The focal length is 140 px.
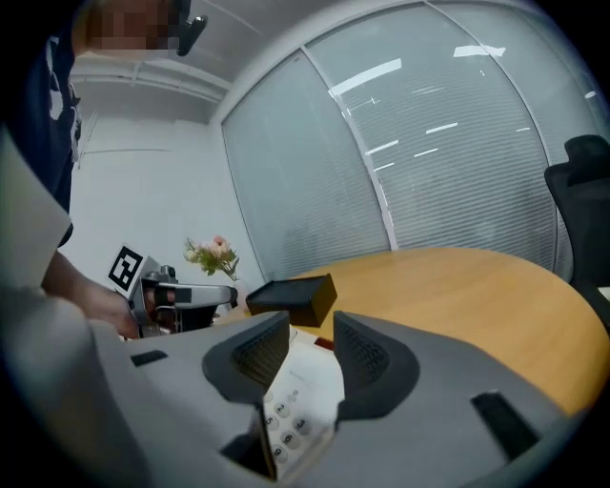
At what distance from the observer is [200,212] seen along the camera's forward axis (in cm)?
111.6

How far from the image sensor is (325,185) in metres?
0.82

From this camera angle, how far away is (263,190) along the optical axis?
106.8 centimetres

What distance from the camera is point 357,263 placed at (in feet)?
2.23

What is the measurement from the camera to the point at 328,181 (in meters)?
0.80

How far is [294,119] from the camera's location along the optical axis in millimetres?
801

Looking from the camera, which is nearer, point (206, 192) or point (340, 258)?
point (340, 258)

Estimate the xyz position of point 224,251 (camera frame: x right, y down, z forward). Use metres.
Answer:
(-0.283, 0.031, 0.460)

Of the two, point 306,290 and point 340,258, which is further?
point 340,258

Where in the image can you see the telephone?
(295,391)

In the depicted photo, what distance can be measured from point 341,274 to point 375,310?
0.30m

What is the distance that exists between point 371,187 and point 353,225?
0.23 meters

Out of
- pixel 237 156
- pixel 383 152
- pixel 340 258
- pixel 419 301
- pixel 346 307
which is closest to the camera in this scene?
pixel 419 301

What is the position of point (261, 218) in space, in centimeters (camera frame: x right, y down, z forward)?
(-36.4, -19.3, 114.3)

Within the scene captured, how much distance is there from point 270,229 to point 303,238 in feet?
1.02

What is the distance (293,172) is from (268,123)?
0.49m

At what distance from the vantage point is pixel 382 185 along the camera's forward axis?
658 millimetres

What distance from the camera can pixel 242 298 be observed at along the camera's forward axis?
0.49m
